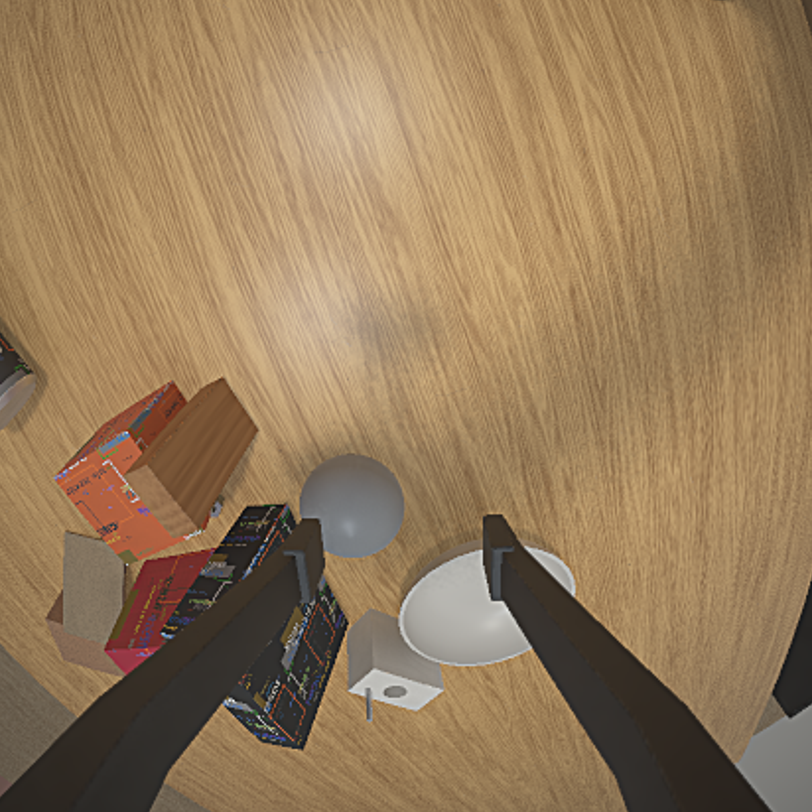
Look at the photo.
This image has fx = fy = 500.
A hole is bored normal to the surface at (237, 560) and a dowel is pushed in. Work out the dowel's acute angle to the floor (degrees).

0

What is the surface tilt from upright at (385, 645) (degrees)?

0

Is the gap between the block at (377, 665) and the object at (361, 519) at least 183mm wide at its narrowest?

Nope

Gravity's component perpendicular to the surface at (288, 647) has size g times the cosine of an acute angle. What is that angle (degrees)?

73

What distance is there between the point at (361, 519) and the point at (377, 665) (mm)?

146

